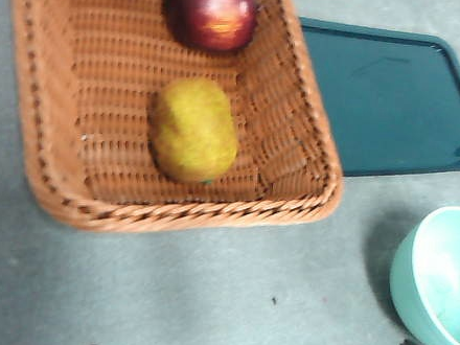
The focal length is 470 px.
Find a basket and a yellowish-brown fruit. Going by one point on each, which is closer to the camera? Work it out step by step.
Basket: at (96, 50), depth ≈ 34.4 cm
Yellowish-brown fruit: at (194, 139), depth ≈ 29.7 cm
Depths: 29.7 < 34.4
Closer to the camera: yellowish-brown fruit
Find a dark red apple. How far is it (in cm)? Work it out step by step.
Location: (215, 21)
Edge pixels: (173, 20), (255, 20)
Size in pixels = 255 - 173 = 82 px
Real size ≈ 6.4 cm
Depth = focal length × real size / size in pixels = 470 × 6.4 / 82 = 36.7 cm
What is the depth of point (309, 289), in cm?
36.1
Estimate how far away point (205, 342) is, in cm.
31.2
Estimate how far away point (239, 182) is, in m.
0.358
